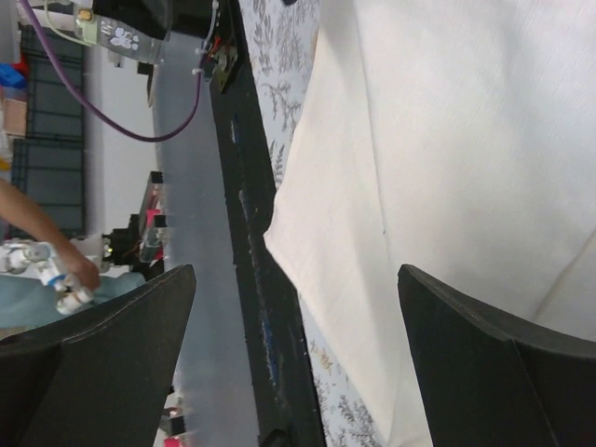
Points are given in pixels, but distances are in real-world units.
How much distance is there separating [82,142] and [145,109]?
47.0 centimetres

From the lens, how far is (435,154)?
17.7cm

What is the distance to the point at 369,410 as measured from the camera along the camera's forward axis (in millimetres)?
229

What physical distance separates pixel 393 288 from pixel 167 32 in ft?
1.320

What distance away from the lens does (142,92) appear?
249.8cm

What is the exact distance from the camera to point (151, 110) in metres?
0.980

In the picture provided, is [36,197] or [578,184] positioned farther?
[36,197]

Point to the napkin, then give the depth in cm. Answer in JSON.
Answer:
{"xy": [447, 140], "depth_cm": 17.1}

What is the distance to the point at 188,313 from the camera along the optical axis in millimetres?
142

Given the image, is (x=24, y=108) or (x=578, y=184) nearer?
(x=578, y=184)

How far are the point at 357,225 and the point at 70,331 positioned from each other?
17.5cm

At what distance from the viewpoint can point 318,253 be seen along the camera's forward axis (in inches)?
10.53

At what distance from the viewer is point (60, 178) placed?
6.849ft

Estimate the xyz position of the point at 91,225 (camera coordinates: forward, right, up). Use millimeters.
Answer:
(2093, -1191, 10)

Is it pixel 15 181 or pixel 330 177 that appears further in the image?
pixel 15 181

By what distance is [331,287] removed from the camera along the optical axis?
0.254 metres

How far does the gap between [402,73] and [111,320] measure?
181 millimetres

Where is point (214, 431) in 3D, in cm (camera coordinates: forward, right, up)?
(51.3, -11.8, -28.9)
